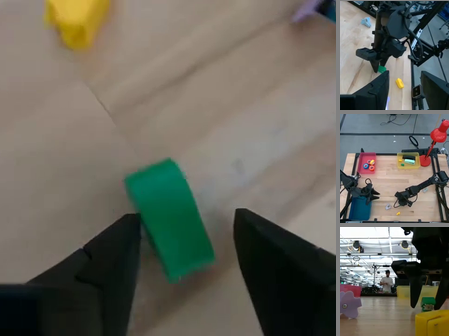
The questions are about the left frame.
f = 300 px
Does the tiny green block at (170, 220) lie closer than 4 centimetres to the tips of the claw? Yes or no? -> Yes.
